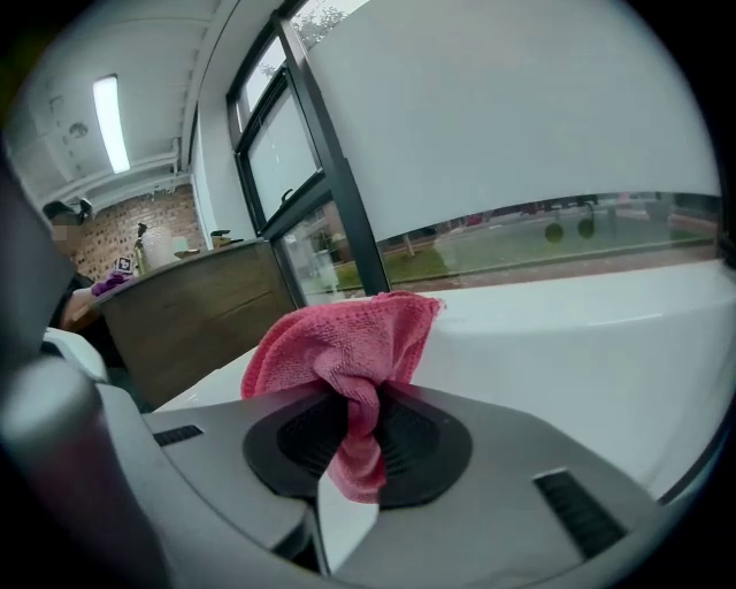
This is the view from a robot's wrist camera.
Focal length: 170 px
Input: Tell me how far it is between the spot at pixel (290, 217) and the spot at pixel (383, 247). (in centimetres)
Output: 59.5 centimetres
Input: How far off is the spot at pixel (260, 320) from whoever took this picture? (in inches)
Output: 16.9 inches
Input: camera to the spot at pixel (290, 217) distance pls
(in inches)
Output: 36.0 inches
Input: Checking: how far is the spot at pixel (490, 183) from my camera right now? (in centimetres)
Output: 39.8 centimetres
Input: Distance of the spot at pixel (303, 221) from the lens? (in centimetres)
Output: 96.3 centimetres
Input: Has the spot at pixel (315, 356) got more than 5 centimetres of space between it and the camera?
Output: Yep
